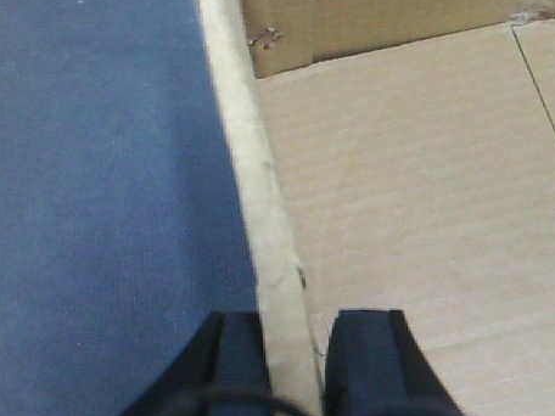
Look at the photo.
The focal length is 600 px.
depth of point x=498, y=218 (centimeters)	28.9
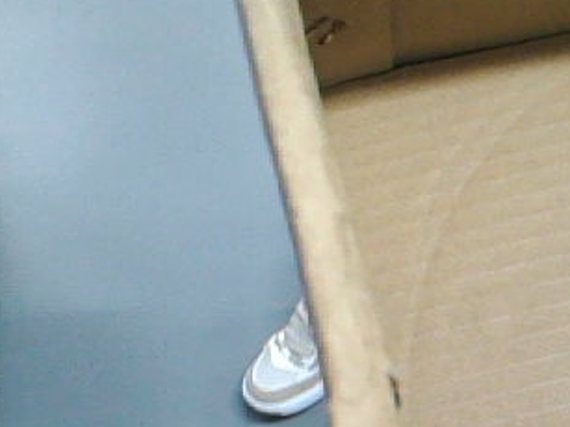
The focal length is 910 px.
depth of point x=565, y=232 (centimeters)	29.7
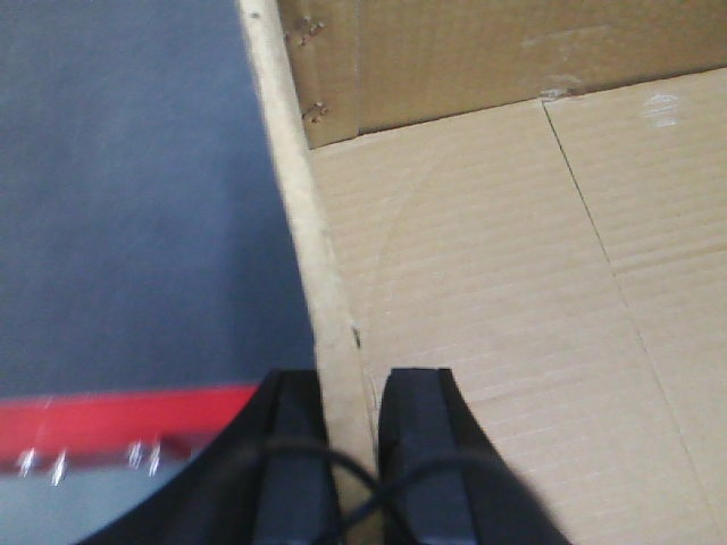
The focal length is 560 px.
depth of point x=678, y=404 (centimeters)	27.5
